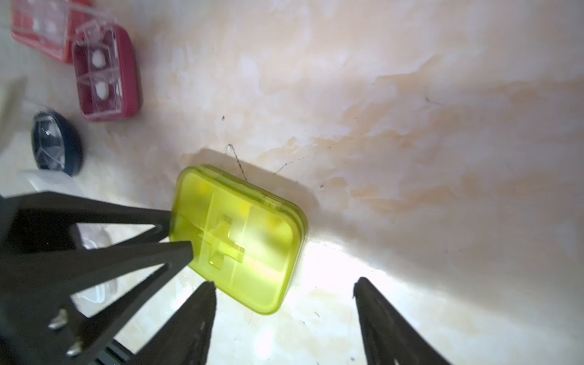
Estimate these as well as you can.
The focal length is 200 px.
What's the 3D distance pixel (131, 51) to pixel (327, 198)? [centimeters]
19.2cm
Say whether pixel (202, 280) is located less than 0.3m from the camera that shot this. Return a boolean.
true
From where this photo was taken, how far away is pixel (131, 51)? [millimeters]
Maybe 168mm.
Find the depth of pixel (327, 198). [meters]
0.129m, roughly.
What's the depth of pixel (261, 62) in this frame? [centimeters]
I'd say 13.5cm.
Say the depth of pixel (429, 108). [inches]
I'd estimate 4.1in.
